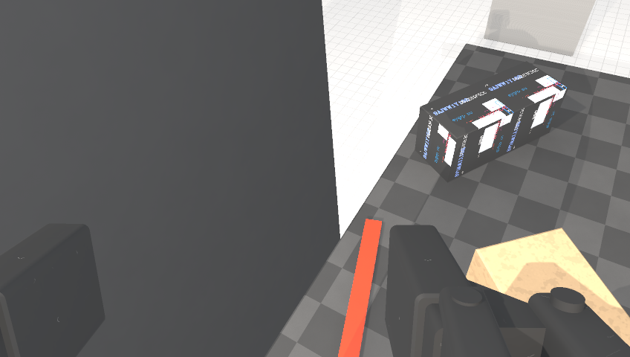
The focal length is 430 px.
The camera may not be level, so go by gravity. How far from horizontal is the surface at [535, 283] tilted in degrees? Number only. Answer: 0
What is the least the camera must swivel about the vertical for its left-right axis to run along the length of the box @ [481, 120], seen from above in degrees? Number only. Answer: 27
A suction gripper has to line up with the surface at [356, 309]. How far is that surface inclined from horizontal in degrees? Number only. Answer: 0
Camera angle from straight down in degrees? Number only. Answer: 42
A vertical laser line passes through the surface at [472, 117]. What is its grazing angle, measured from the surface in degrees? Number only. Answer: 90
